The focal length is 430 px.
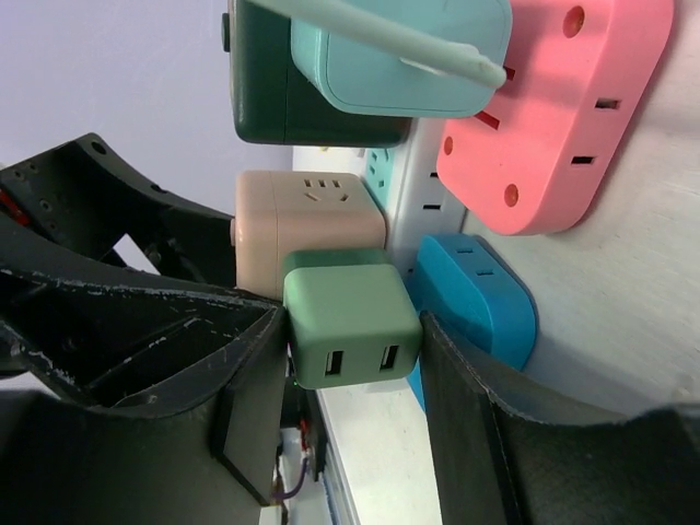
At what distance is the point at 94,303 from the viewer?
14.9 cm

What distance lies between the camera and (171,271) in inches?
8.92

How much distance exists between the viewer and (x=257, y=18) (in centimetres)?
11.7

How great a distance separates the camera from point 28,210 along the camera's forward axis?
168mm

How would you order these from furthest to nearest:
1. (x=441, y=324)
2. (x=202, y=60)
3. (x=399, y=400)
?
(x=202, y=60), (x=399, y=400), (x=441, y=324)

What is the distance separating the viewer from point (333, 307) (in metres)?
0.14

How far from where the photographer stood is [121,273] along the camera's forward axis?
15.3 centimetres

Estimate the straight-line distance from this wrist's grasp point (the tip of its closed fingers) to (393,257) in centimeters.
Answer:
3.3

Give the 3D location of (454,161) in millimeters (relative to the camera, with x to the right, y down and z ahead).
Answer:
(30, -34, 137)

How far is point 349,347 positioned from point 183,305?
0.07m

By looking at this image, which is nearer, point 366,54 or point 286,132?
point 366,54

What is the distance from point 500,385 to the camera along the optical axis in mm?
83

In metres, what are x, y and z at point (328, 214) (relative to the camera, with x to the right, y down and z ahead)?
(-0.011, -0.021, 0.163)

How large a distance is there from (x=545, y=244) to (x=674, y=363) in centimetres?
4.9

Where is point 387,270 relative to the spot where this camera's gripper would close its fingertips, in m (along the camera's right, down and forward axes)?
(0.011, -0.017, 0.000)

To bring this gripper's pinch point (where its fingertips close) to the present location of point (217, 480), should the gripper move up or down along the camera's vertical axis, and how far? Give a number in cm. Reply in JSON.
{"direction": "down", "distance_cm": 1.8}

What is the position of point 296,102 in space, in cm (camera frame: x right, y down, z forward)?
(-1.9, -5.0, 12.9)

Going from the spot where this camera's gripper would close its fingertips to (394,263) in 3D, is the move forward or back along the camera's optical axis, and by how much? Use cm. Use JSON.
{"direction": "forward", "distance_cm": 2.1}

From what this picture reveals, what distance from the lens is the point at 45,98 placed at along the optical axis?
0.58 meters

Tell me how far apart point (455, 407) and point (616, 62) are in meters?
0.08

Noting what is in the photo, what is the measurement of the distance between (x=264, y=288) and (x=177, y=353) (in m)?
0.04

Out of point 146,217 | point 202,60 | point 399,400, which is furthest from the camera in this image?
point 202,60

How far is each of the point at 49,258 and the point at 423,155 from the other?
5.15 inches

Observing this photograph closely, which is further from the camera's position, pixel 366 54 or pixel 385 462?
pixel 385 462

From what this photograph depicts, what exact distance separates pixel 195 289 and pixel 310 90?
82mm

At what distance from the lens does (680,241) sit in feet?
0.30

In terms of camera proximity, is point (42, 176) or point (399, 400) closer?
point (42, 176)
